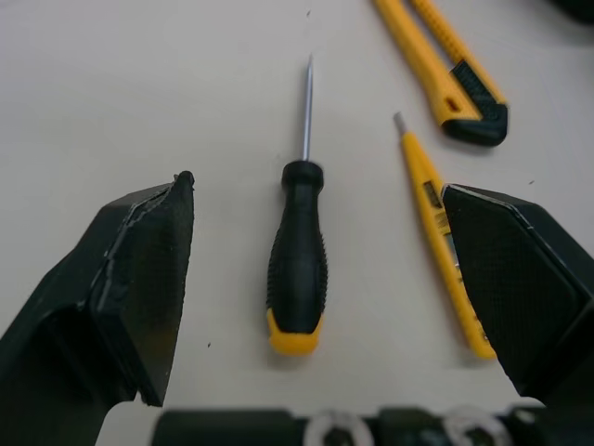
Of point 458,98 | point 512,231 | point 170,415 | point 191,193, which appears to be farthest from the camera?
point 458,98

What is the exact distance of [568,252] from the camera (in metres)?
0.060

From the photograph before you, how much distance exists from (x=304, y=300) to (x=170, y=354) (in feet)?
0.252

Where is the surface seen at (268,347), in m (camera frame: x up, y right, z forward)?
(-0.054, -0.011, 0.155)

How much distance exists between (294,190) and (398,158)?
0.068m

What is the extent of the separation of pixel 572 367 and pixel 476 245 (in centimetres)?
3.0

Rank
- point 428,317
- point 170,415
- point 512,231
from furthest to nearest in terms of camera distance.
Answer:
point 428,317
point 512,231
point 170,415

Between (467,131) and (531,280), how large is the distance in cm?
15.8

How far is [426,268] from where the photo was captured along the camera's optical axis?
6.79 inches

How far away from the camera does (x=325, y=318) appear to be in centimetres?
16.2

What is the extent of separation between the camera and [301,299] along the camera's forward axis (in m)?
0.145

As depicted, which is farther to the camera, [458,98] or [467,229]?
[458,98]

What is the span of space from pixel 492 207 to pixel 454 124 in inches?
5.74

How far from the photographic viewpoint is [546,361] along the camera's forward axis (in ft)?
0.203

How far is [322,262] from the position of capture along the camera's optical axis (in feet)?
0.513

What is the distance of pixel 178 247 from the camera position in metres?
0.084

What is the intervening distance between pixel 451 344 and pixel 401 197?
0.247 feet

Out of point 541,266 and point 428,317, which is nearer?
point 541,266

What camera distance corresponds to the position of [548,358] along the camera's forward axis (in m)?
0.061

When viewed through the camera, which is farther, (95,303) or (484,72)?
(484,72)

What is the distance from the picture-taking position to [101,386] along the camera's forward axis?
0.060 meters

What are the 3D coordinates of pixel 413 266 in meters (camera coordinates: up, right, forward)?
(-0.021, 0.056, 0.173)

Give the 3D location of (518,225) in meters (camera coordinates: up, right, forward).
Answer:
(-0.001, 0.041, 0.067)
